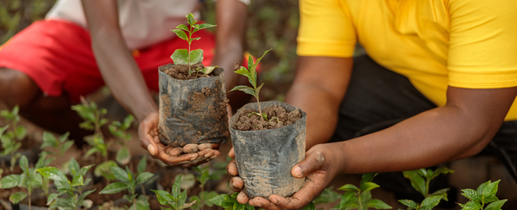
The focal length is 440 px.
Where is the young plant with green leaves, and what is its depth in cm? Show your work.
Position in the image: (252, 80)
Opposite edges: (248, 57), (261, 119)
Size in the image = sqrt((261 - 248)^2 + (119 - 57)^2) = 63 px
Real size ≈ 9.0 cm
Depth = focal length * real size / size in the image = 440 * 9.0 / 63 = 62.9 cm
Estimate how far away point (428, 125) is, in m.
0.759
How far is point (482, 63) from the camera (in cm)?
71.6
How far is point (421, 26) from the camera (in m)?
0.833
